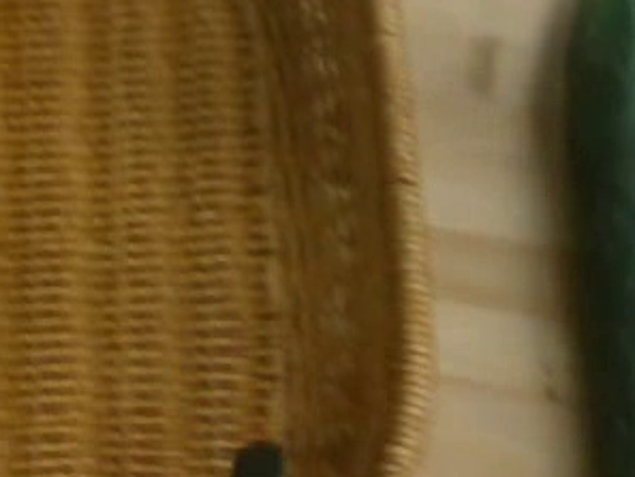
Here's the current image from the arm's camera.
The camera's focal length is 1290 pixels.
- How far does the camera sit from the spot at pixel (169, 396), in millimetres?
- It's about 414 millimetres away.
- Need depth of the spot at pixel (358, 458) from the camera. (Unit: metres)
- It's roughly 0.371 metres from the lens.
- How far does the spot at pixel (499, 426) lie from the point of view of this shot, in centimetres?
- Depth: 40.6 centimetres.
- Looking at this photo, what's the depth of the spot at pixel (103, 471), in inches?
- That's 16.2 inches.
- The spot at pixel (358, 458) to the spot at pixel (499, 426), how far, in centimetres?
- Estimated: 5.7 centimetres.
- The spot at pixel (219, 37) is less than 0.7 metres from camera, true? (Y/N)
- Y
